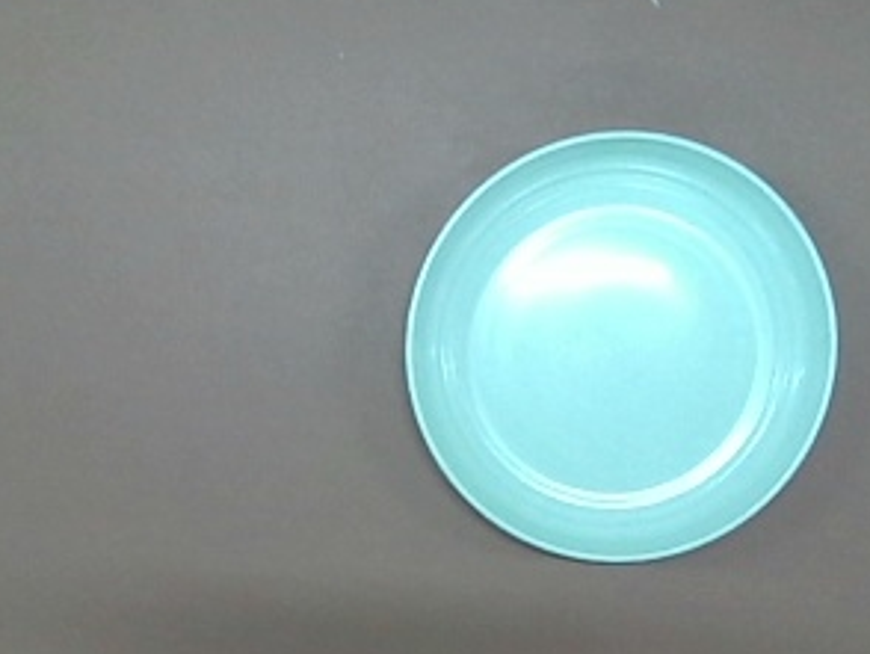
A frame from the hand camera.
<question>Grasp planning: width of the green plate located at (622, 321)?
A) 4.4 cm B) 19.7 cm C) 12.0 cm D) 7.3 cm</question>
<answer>B)</answer>
